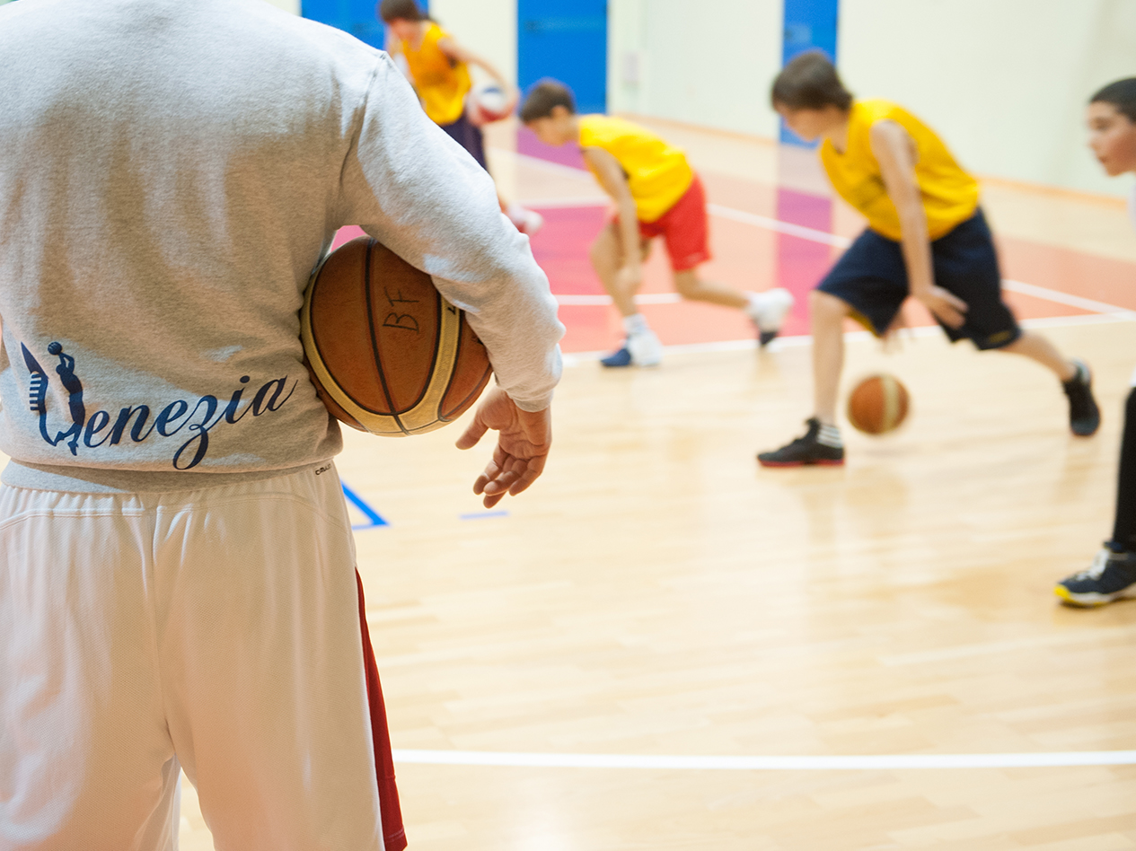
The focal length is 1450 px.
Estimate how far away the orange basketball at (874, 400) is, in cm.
491.0
